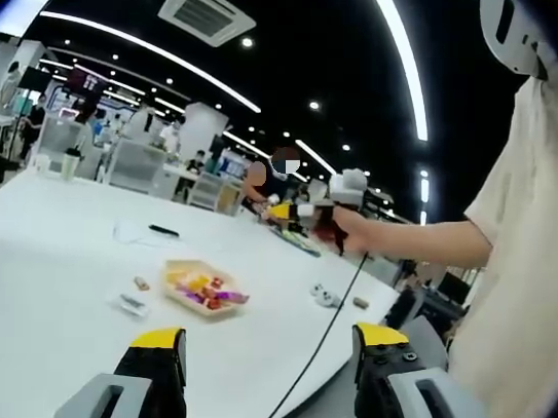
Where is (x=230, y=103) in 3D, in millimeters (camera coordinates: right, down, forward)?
(-1166, -2682, 4934)

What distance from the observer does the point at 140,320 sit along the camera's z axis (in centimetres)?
28.4

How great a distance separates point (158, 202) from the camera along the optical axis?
1020mm

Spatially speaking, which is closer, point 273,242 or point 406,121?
point 273,242

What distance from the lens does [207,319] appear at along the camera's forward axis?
15.32 inches

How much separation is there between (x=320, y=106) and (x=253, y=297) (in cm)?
380.1

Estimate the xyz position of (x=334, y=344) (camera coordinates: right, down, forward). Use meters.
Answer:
(0.156, 0.359, 0.490)

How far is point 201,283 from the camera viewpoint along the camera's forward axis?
1.603ft

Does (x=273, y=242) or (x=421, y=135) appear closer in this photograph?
(x=273, y=242)

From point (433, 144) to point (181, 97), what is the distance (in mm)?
5692

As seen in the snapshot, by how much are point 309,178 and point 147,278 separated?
493.5 centimetres

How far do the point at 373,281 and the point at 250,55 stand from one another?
3492mm

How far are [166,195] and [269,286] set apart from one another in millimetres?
2674

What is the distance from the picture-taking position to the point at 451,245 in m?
0.261

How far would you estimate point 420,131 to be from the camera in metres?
2.188

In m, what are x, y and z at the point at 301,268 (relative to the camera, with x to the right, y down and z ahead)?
(0.117, 0.300, 1.072)

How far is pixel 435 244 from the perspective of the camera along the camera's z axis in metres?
0.279

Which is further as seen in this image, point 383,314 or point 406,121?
point 406,121

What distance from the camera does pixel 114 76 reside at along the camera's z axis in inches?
151.44

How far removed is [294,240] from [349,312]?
96.9 cm

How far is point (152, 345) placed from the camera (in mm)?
72

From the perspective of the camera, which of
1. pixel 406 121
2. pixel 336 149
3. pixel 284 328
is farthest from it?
pixel 336 149

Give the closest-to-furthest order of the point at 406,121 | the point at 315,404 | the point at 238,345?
the point at 315,404 → the point at 238,345 → the point at 406,121
